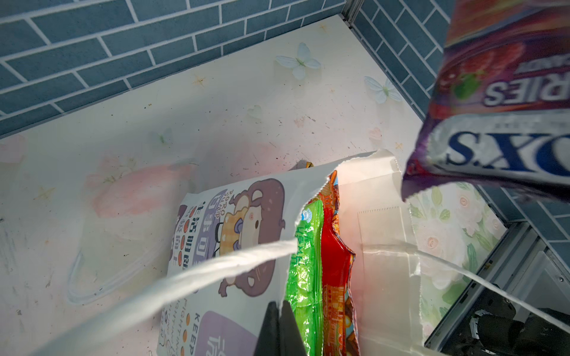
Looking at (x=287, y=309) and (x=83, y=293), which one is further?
(x=83, y=293)

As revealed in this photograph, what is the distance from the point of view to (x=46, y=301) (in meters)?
0.29

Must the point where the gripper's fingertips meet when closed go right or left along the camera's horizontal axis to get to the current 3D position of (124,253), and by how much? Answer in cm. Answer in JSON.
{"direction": "left", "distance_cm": 25.1}

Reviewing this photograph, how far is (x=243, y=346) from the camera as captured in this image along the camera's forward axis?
0.357 feet

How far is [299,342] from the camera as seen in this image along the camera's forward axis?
2.68 inches

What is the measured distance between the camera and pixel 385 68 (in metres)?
0.63

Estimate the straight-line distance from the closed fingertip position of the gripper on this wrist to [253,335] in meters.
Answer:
0.02

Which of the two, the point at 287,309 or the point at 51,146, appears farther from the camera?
the point at 51,146

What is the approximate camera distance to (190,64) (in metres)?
0.46

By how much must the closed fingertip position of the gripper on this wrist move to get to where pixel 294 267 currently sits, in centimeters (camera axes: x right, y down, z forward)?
(1.7, 1.4, 9.7)

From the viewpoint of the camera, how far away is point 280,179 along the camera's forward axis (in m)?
0.14

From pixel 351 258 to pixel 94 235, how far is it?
39.5 centimetres

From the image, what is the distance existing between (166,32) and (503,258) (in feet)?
2.88

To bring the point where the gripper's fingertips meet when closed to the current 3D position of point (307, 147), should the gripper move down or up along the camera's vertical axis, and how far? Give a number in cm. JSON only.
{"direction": "up", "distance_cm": 14.8}

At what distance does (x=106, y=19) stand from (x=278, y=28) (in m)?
0.37

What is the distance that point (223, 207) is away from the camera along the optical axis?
0.608ft

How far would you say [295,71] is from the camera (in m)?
0.50

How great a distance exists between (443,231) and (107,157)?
722 millimetres

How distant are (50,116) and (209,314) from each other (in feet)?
1.64

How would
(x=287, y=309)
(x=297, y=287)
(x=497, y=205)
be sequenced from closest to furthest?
(x=287, y=309)
(x=297, y=287)
(x=497, y=205)

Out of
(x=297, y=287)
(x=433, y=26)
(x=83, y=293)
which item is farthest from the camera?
(x=433, y=26)

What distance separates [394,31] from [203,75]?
540mm

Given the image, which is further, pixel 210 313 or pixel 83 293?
pixel 83 293

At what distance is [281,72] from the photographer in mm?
488

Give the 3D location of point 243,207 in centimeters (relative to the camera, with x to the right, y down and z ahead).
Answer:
(-2.7, 1.0, 15.9)

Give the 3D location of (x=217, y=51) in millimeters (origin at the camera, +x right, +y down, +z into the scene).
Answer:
(-144, -318, 474)

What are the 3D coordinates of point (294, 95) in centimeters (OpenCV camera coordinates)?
(4.0, -22.2, 47.8)
